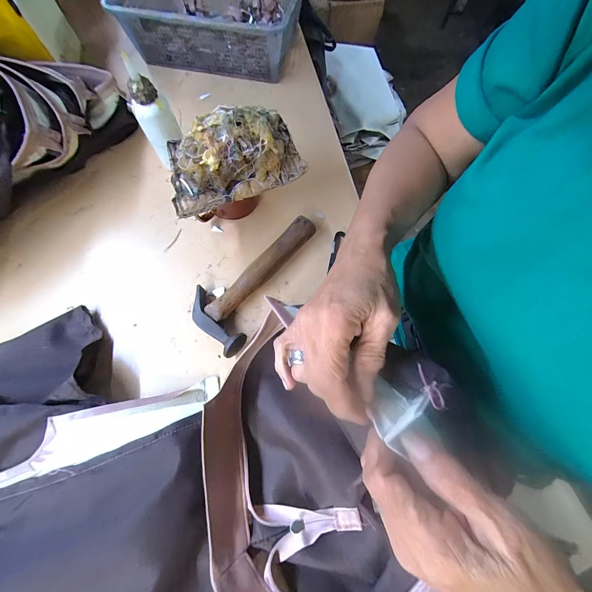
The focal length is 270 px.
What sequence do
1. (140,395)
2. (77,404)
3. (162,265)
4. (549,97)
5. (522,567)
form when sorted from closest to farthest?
(522,567) < (549,97) < (77,404) < (140,395) < (162,265)

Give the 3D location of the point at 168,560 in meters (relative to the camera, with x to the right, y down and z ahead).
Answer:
(-0.116, 0.240, 0.241)

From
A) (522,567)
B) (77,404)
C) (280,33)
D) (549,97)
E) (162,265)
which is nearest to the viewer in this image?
(522,567)

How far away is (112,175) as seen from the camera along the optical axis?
1.355ft

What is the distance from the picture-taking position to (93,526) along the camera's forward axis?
237mm

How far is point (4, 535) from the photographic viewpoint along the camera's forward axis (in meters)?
0.236

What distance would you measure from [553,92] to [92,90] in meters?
0.542

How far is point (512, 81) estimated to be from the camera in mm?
184

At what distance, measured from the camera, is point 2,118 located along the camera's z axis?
1.014 ft

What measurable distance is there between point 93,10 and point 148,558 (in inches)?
37.74

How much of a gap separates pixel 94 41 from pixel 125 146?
0.482m

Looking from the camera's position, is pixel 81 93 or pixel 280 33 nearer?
pixel 81 93

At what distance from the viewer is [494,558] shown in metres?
0.112

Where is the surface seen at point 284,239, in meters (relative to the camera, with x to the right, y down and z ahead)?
(-0.015, -0.075, 0.353)

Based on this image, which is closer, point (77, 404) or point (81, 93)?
point (77, 404)

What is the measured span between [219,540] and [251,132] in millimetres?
406

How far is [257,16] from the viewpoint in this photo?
1.766ft

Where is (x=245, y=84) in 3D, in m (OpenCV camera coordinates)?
(-0.096, -0.397, 0.500)

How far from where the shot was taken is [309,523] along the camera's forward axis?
0.262m

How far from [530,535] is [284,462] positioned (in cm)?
21.6

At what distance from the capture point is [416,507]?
126mm

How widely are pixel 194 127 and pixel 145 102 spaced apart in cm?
9.4

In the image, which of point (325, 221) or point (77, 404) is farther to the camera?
point (325, 221)
